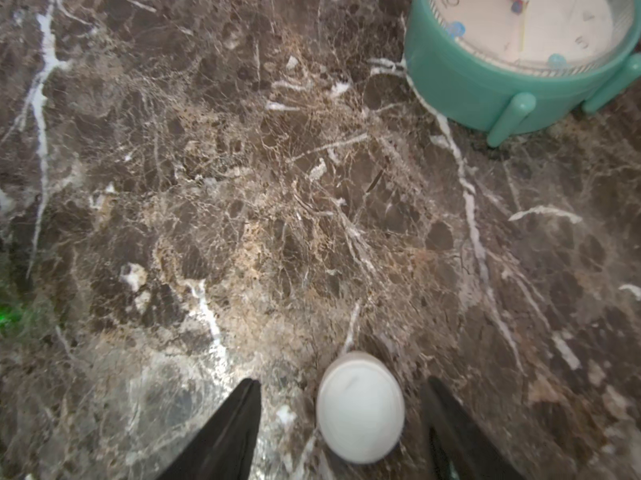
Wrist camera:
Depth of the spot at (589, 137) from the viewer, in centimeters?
16.0
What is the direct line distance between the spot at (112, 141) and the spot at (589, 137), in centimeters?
30.5
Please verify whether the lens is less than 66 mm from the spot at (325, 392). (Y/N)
N.
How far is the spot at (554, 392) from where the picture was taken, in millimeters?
125
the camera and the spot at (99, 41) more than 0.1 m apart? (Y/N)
Y.
